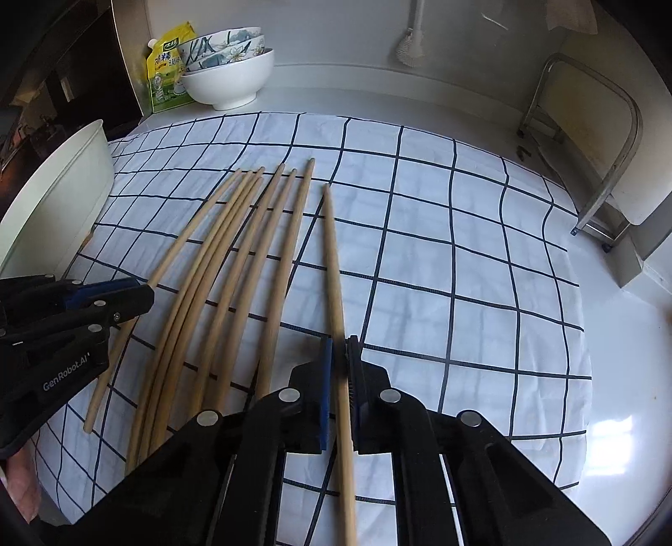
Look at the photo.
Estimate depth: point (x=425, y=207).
177 mm, roughly.

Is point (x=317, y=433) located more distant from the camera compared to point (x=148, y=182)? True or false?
False

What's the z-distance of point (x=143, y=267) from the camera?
149 mm from the camera.

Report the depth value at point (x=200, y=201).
It's roughly 179 mm from the lens.

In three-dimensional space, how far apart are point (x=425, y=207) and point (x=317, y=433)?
Roughly 165 mm in a straight line.

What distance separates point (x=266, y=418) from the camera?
About 65 mm from the camera.

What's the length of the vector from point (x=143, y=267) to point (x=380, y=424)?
Straight line: 181 mm.

